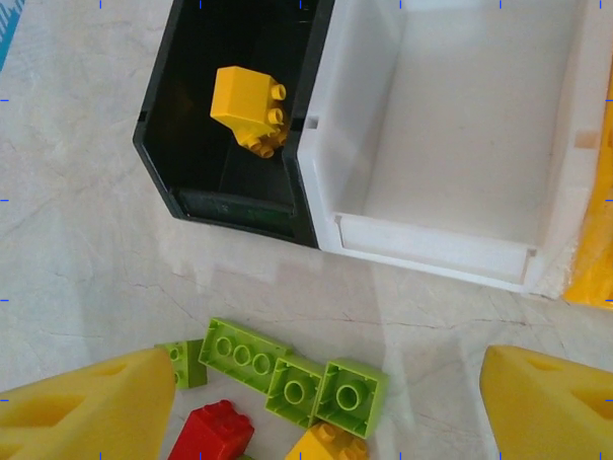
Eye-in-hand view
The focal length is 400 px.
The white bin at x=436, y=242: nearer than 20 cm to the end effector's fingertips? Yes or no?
Yes.

